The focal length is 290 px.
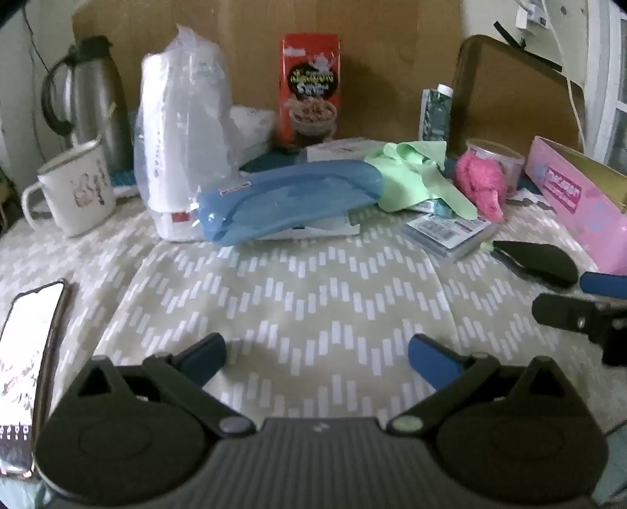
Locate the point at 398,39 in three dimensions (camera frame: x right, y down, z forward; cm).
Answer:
(13.5, -39.3, 37.6)

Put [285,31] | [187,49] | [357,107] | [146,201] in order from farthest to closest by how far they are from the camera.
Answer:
[357,107], [285,31], [146,201], [187,49]

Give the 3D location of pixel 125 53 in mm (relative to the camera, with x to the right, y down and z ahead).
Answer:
(-365, -399, 338)

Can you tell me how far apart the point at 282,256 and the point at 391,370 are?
0.12 metres

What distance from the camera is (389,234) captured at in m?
0.25

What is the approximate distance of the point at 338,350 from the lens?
158 mm

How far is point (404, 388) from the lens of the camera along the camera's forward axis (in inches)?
5.54

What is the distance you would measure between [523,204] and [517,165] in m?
0.07

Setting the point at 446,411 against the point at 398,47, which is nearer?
the point at 446,411

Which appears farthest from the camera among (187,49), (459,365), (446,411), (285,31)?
(285,31)

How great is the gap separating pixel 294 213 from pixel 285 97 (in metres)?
0.25

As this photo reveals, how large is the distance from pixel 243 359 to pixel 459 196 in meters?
0.24

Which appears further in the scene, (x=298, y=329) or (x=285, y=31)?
(x=285, y=31)

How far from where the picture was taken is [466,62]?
1.284 feet

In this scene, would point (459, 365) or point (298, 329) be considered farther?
point (298, 329)

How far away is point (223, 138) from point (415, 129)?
0.41m

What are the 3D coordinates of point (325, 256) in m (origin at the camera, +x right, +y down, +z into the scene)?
(0.004, -0.008, 0.222)

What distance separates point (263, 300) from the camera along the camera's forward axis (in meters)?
0.18

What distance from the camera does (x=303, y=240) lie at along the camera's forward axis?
23.5cm

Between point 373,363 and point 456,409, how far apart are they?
9.1 centimetres

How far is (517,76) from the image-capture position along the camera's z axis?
0.38 meters

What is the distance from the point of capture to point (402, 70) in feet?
1.36

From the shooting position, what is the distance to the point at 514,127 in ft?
1.46
